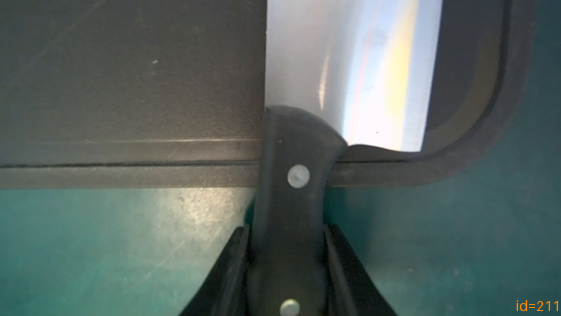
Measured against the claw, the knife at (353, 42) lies right.
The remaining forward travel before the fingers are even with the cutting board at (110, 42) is 3.1 cm.
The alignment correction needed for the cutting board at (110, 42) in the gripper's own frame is 7.5 cm left and 7.9 cm up.
